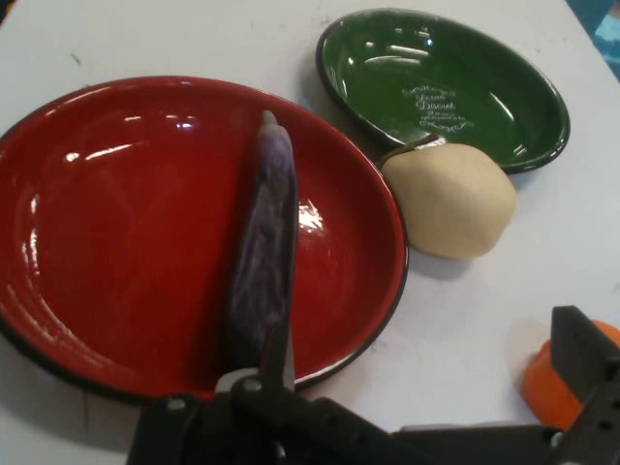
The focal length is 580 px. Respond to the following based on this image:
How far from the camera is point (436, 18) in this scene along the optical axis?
0.57 metres

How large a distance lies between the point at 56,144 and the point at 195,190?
0.09m

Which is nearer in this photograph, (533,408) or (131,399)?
(131,399)

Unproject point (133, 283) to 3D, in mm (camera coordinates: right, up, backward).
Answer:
(-100, -29, -330)

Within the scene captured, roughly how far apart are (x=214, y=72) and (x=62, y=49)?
0.12 meters

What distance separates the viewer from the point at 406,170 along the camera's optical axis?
38.3 centimetres

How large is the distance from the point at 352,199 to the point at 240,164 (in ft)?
0.27

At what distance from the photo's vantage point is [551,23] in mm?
702

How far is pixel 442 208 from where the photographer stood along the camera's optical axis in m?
0.36

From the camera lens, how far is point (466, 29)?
572 millimetres

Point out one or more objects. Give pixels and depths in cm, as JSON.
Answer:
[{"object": "pale fruit", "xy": [450, 199], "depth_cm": 36.1}, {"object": "red plate", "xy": [117, 223], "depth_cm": 35.5}, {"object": "eggplant", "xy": [266, 252], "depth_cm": 32.2}, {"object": "orange", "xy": [547, 388], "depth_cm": 32.4}, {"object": "green plate", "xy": [446, 78], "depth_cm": 55.2}]

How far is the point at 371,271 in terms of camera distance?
0.36 meters

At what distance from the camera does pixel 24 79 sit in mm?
422

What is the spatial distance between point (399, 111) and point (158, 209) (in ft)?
0.77

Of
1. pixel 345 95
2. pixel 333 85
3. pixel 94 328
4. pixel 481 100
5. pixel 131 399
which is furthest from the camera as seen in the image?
pixel 481 100

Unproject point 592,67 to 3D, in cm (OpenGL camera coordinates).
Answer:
(30.9, 18.1, -64.9)

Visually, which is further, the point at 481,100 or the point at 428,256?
the point at 481,100

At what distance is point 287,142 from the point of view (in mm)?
388
